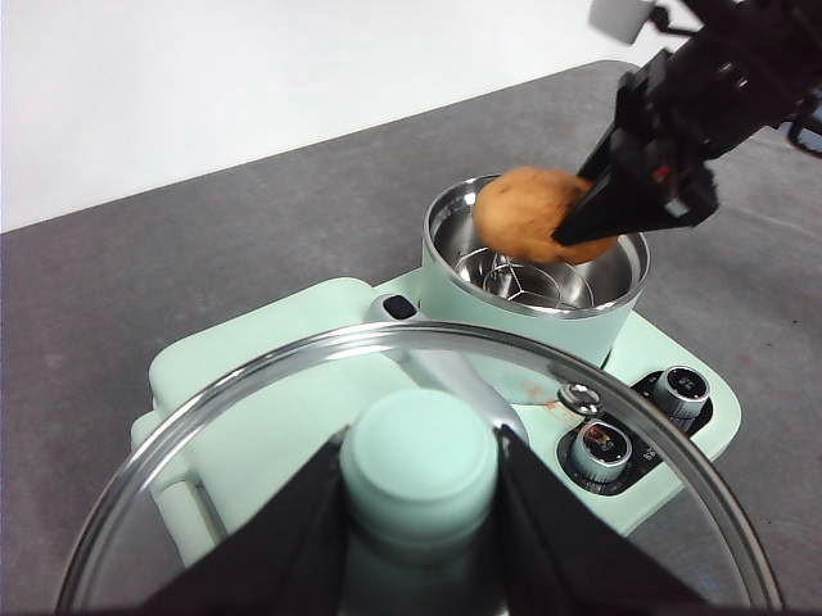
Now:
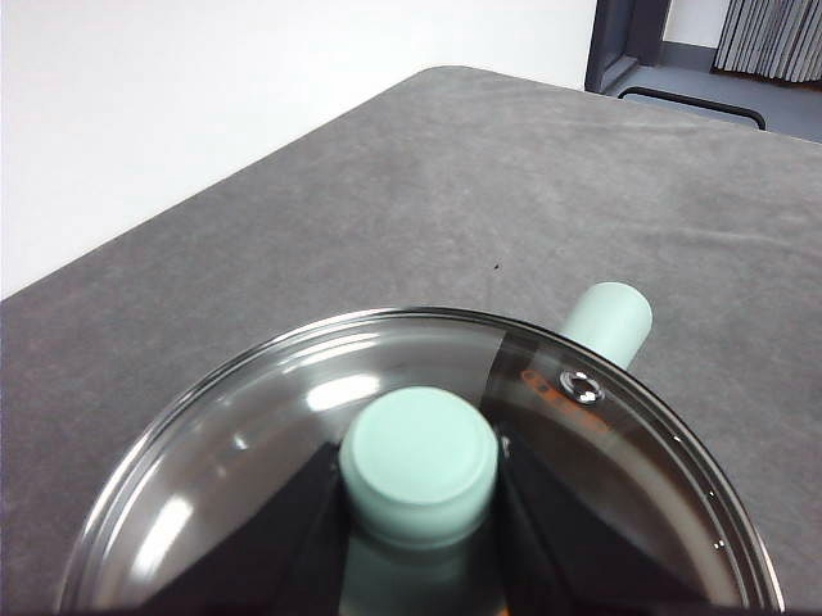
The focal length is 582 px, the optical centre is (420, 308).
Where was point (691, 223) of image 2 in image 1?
[752, 207]
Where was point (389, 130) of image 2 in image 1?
[561, 98]
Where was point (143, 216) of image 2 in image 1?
[393, 116]
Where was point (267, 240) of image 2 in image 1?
[465, 149]
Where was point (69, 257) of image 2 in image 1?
[350, 130]
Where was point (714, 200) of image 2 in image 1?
[777, 198]
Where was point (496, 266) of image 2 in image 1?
hidden
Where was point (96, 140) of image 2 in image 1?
[386, 63]
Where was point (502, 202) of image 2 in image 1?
hidden
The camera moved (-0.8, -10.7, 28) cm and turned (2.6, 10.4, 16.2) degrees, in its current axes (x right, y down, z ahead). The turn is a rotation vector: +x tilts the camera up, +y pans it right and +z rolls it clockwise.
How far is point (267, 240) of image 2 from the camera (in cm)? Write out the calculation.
Match in image 1: (465, 149)
Lens distortion: small
Corrected for the turn = (465, 149) rotated by (-2.6, -10.4, -16.2) degrees = (318, 184)
Shift in y = 184 - 240 = -56 px
Pixels from centre = 184 - 308 = -124 px
Depth = (focal length * move down - pixels from centre * move ahead) / shift = (582 * (-10.7) - (-124) * 28) / (-56) = (-6227.4 - (-3472)) / (-56) = -2755.4 / (-56) = 49.2 cm
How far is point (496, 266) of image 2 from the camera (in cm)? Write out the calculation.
Match in image 1: hidden, so can't triangulate
Depth by eye: about 46.1 cm
